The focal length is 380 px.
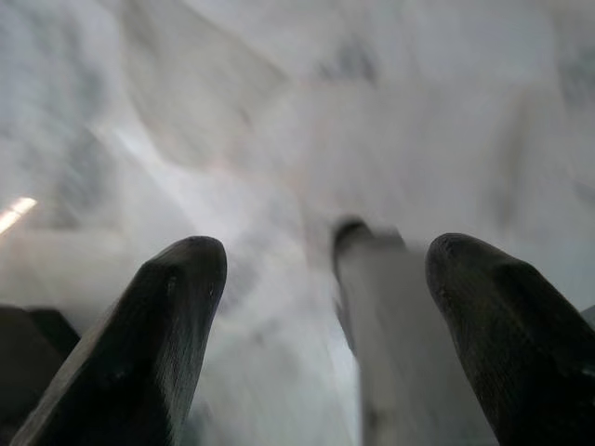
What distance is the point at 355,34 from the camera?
68.4cm

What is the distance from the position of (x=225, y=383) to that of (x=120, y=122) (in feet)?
1.731

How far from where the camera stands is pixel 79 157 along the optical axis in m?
0.733

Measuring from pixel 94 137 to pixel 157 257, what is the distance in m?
0.766

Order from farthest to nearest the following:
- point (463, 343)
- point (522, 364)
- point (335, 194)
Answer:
point (335, 194), point (463, 343), point (522, 364)

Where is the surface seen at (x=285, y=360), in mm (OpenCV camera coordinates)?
(-27, 245, 674)

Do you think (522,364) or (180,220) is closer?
(522,364)

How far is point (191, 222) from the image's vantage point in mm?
688

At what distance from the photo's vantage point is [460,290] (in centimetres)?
8.6

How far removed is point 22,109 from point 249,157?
507 mm

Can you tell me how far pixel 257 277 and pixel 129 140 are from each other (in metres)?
0.355

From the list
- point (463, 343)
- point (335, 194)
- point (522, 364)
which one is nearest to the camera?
point (522, 364)

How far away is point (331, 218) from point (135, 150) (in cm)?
39.0

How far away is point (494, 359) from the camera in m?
0.072

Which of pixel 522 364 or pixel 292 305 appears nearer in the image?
pixel 522 364

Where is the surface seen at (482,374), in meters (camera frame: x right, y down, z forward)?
(0.037, 0.031, 0.077)

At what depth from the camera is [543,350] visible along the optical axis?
0.195 ft

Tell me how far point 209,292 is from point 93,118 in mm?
776

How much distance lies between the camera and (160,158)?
702 millimetres

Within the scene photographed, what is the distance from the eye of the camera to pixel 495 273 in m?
0.074

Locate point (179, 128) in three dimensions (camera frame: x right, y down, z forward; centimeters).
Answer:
(-22.5, -17.4, 70.0)

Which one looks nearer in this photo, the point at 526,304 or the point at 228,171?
the point at 526,304

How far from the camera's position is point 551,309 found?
64 millimetres
